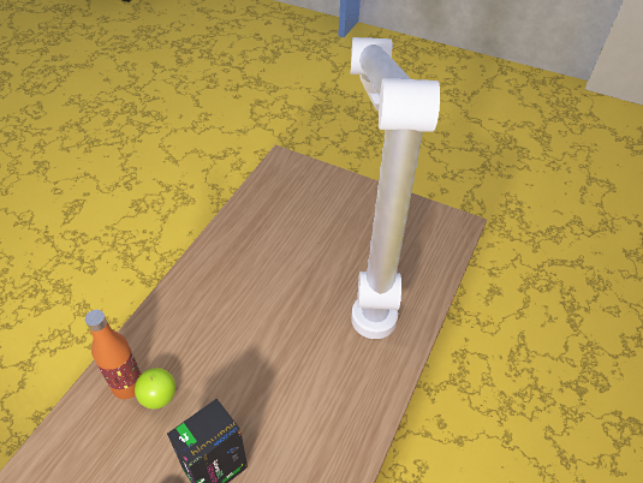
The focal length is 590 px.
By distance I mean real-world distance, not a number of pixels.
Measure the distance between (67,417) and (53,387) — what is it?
900 millimetres

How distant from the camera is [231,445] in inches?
35.10

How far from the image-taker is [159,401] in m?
1.027

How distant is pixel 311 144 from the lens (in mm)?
2630

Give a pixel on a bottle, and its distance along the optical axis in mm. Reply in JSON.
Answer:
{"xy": [113, 356], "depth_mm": 968}

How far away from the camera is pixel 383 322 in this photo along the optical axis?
1157 millimetres

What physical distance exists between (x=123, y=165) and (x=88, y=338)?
86.0cm

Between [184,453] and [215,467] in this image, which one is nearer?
[184,453]

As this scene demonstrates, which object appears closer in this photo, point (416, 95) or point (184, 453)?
point (416, 95)

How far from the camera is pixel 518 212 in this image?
2.395 m

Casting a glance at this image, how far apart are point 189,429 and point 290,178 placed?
0.746 meters

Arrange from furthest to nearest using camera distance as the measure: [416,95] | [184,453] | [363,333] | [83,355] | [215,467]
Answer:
[83,355] > [363,333] > [215,467] > [184,453] > [416,95]

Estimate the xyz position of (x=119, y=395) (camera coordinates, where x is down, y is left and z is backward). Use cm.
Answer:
(28.3, 37.0, -106.5)

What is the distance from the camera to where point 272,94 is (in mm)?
2865

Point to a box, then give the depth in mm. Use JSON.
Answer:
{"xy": [209, 448], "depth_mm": 855}

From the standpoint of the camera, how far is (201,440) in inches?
33.98

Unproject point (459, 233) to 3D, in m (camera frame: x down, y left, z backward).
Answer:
(-0.018, -0.319, -1.360)

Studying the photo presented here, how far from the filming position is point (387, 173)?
89.1 cm

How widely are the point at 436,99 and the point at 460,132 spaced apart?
78.84 inches
